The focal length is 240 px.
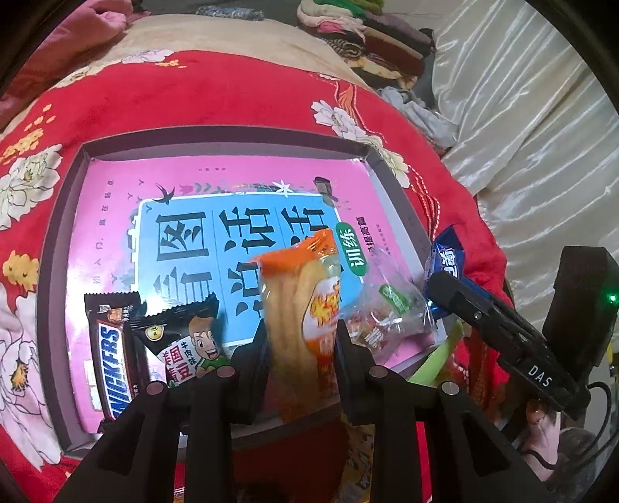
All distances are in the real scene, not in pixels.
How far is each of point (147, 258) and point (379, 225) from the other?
0.666 feet

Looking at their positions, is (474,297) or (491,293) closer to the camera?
(474,297)

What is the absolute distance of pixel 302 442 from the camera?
0.380 feet

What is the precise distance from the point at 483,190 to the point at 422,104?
26.62 inches

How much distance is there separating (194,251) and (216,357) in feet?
0.252

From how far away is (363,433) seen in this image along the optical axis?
0.350ft

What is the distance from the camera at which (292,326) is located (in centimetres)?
10.6

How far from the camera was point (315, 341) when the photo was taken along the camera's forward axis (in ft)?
0.340

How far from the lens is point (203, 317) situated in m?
0.111

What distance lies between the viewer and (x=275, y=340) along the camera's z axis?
10.6 cm

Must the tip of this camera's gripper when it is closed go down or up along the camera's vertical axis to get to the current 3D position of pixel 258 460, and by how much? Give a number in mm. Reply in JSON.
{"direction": "down", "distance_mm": 78}

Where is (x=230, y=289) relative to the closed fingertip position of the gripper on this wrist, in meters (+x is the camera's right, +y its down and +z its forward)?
(-0.048, -0.019, 0.018)

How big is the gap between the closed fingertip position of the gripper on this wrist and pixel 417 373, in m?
0.083

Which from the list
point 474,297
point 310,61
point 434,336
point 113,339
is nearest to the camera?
point 113,339

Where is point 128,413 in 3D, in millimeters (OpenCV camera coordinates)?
(-57, 48, 49)

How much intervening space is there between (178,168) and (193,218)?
5.5cm

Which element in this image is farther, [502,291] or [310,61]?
[310,61]

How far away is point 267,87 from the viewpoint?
0.972 feet

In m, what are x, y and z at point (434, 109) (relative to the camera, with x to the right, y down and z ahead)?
(0.899, -1.074, 1.212)

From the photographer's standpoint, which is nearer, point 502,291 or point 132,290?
point 132,290

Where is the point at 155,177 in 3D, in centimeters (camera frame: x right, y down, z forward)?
(-12.3, -7.2, 15.9)

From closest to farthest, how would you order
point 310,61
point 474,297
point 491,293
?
1. point 474,297
2. point 491,293
3. point 310,61

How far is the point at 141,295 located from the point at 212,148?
0.140 m

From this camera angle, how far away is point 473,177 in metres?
1.056

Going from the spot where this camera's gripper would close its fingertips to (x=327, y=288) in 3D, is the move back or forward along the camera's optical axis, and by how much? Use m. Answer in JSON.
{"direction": "back", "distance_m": 0.025}

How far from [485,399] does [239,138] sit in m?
0.386

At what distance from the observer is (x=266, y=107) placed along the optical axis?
0.870 feet
